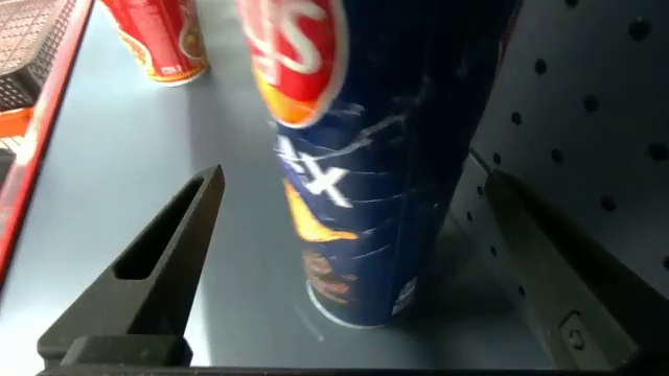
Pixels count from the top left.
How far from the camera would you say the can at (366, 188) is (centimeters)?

From where the picture was taken, the can at (366, 188) is about 9.2 cm away.

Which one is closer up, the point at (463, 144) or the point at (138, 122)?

When the point at (463, 144) and the point at (138, 122) are compared by distance to the camera, the closer is the point at (463, 144).

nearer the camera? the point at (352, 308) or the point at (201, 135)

Measured from the camera, the closer of the point at (352, 308) and the point at (201, 135) is the point at (352, 308).

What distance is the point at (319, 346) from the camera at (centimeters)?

Along the camera's viewing axis, the point at (319, 346) is 19.0 cm out.

